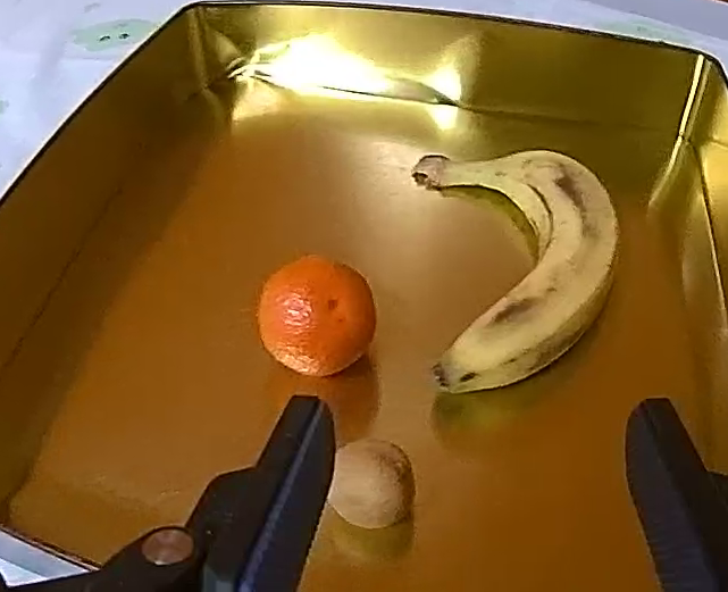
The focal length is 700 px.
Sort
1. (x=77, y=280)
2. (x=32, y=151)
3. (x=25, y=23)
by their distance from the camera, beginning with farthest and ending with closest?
(x=25, y=23), (x=32, y=151), (x=77, y=280)

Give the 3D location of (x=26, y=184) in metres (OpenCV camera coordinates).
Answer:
(-0.132, -0.039, 0.246)

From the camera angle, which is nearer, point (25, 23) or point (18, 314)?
point (18, 314)

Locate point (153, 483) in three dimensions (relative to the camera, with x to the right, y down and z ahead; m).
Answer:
(-0.070, 0.062, 0.217)

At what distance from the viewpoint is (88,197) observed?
0.948ft

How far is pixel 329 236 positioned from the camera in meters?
0.29

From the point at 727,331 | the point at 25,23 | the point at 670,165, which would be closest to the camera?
the point at 727,331

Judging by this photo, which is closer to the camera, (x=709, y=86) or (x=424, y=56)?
(x=709, y=86)

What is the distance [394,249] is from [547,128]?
4.47 inches

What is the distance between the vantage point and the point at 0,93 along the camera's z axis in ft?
1.28

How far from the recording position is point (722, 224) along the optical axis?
0.27 metres

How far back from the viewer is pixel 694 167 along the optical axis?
12.01 inches

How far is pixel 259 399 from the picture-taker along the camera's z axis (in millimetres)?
239

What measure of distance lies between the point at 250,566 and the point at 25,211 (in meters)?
0.21

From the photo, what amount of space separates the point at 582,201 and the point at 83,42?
348mm

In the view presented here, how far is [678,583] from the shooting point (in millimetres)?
82

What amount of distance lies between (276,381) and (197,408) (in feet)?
0.10

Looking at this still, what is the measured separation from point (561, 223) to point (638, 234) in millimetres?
57

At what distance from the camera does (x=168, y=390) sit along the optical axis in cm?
24.2

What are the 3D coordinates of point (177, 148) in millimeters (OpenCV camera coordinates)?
(-94, -71, 333)

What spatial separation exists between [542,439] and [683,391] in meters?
0.06

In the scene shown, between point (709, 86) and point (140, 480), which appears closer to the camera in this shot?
point (140, 480)

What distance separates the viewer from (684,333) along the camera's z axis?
24.8 centimetres
